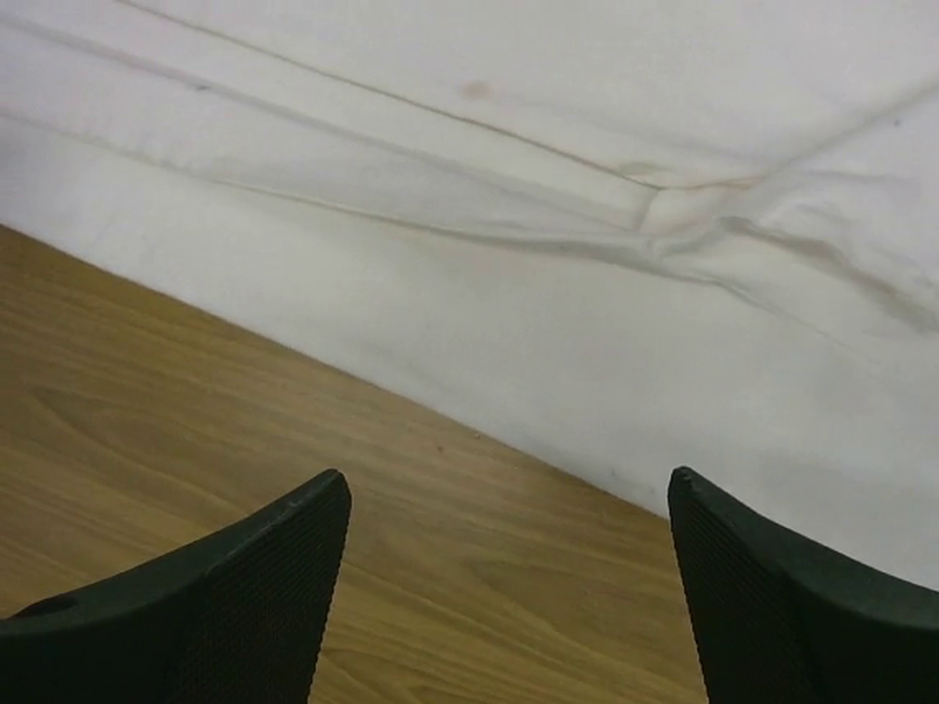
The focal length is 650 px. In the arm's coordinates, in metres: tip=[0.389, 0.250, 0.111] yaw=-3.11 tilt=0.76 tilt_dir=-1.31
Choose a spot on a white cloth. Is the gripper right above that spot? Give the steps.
White cloth: at (882, 436)
Spot straight below the gripper: (566, 420)
Offset right in the picture: about 0.106 m
Offset up in the picture: about -0.003 m
Picture right, in the arm's axes = (cos(yaw), sin(yaw)) = (cos(-3.11), sin(-3.11)) = (-1.000, -0.032)
Picture up, in the arm's axes = (-sin(yaw), cos(yaw)) = (0.032, -1.000)
Move = offset right * picture right + offset up * picture up = 0.106 * (-1.000, -0.032) + (-0.003) * (0.032, -1.000) = (-0.106, 0.000) m
Target = tip + move = (0.389, 0.250) + (-0.106, 0.000) = (0.283, 0.250) m
Distance to move = sqrt((-0.106)^2 + 0.000^2) = 0.106 m
Lined up (within 0.02 m)? 0.106 >= 0.02, so no
